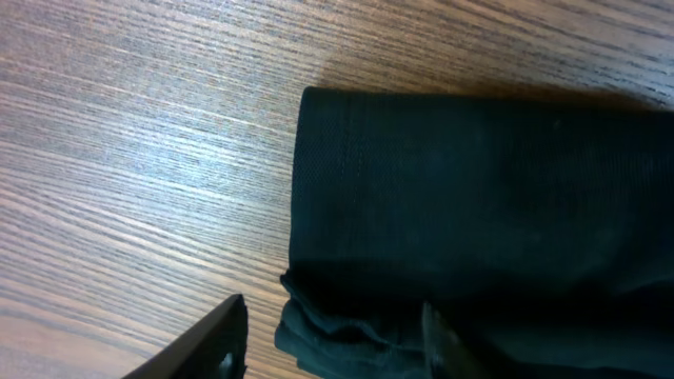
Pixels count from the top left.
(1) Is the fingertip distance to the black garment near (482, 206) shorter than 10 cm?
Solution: yes
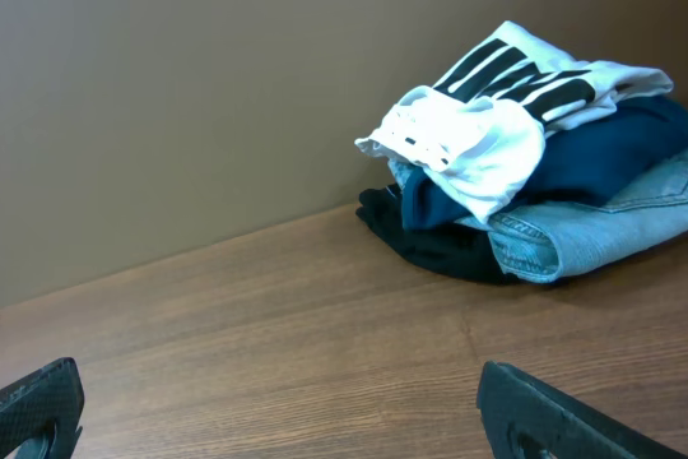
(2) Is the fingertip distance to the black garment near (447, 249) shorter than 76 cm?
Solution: yes
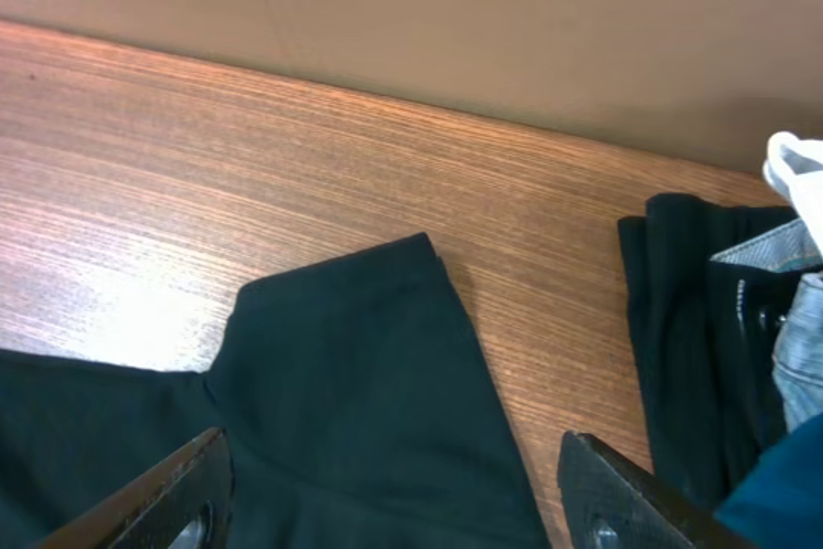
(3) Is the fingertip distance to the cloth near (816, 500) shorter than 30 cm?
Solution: yes
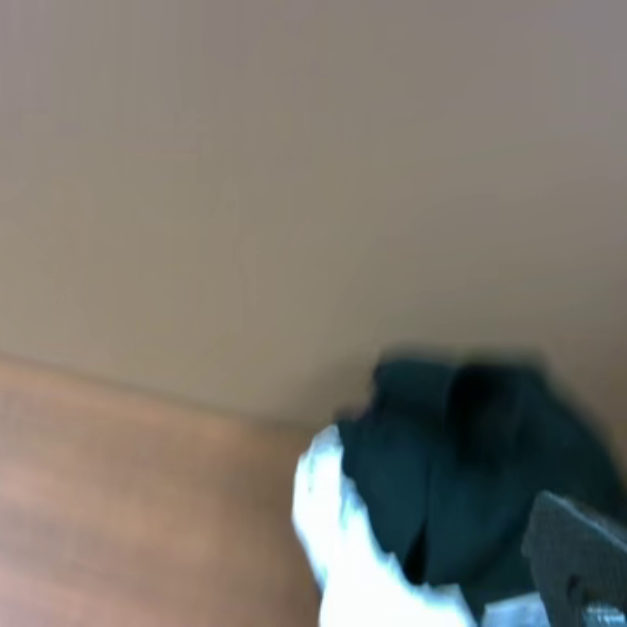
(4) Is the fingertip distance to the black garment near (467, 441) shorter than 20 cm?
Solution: no
